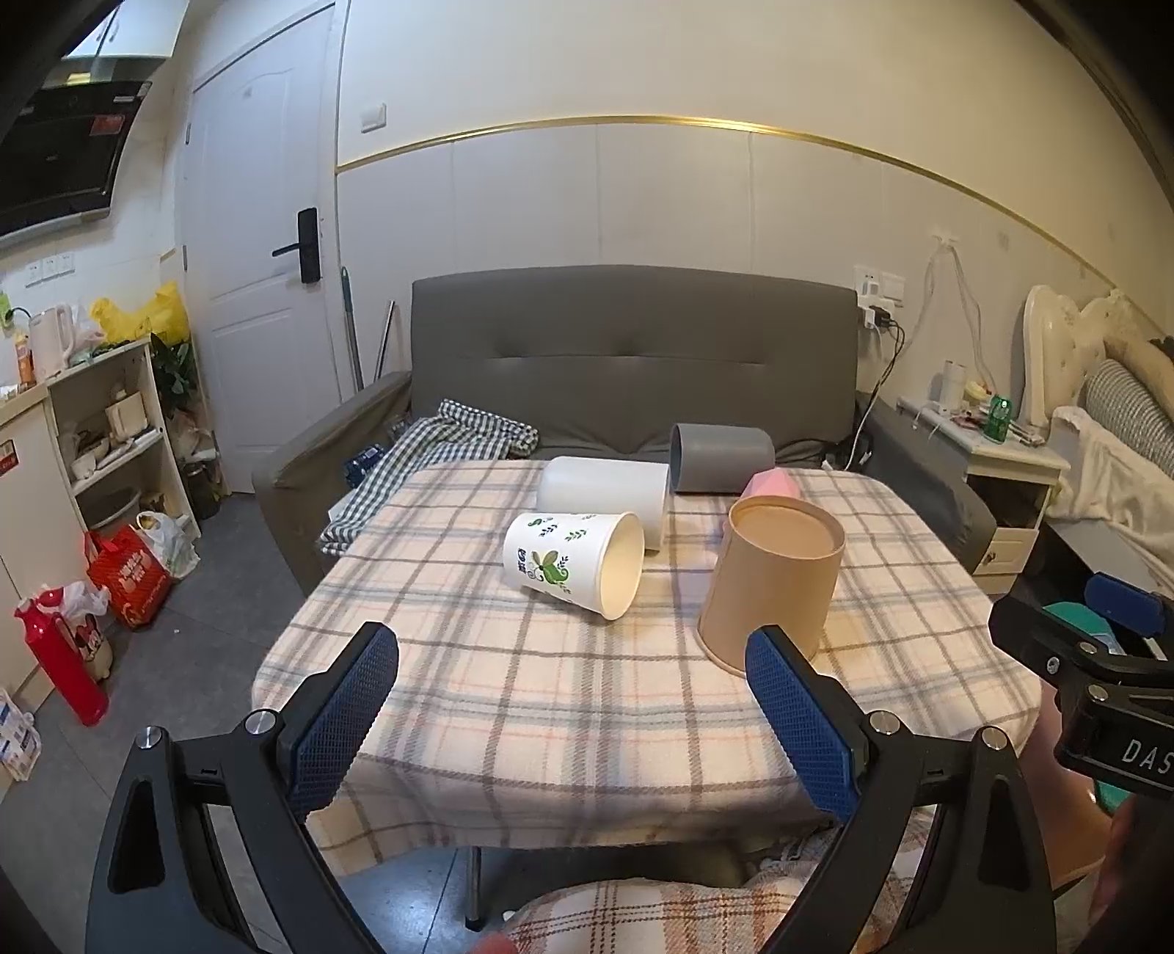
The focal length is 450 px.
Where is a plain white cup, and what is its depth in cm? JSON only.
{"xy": [606, 496], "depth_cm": 34.1}
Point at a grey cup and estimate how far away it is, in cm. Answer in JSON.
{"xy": [723, 457], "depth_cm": 42.2}
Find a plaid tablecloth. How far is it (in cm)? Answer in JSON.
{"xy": [558, 683], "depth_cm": 25.0}
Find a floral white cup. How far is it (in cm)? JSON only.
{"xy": [577, 562], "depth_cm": 27.4}
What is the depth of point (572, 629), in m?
0.291
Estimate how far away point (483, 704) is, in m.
0.235
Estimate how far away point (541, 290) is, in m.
1.000
